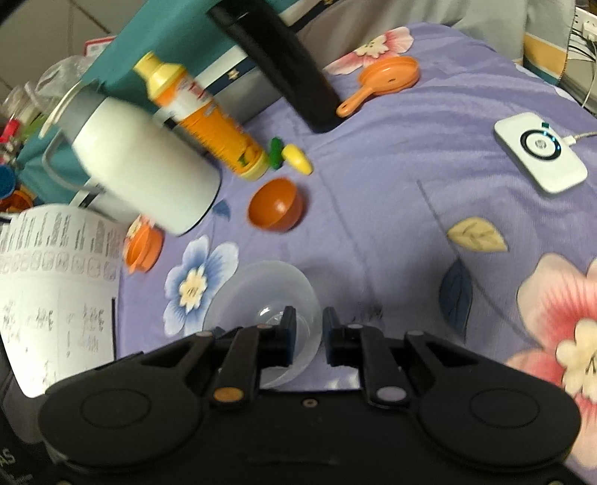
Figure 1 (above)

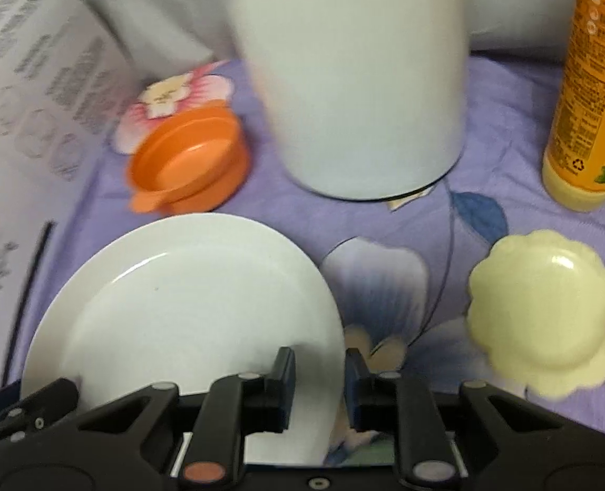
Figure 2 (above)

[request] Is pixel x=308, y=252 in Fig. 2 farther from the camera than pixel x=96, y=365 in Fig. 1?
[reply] No.
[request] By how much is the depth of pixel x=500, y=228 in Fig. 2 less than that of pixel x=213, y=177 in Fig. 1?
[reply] 9.1 inches.
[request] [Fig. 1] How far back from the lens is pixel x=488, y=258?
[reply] Roughly 7.2 inches.
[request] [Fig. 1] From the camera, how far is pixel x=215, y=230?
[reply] Roughly 15.7 inches.
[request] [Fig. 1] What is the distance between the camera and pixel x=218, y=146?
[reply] Roughly 13.3 inches.
